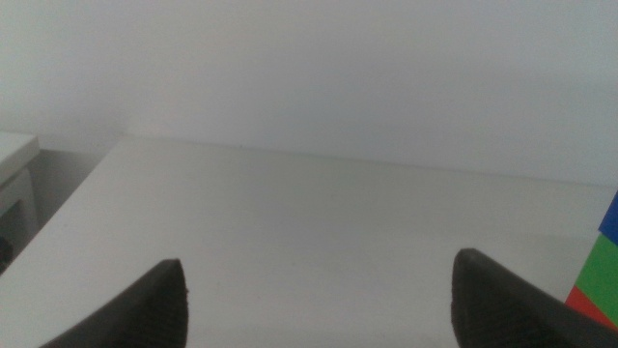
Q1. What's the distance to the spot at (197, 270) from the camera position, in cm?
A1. approx. 39.0 cm

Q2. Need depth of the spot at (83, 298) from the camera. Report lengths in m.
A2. approx. 0.342 m

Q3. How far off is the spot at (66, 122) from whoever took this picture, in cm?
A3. approx. 62.0 cm

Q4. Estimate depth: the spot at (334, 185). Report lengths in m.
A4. approx. 0.584 m

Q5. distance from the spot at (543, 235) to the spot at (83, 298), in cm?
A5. approx. 50.5 cm

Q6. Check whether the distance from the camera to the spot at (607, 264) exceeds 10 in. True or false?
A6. true

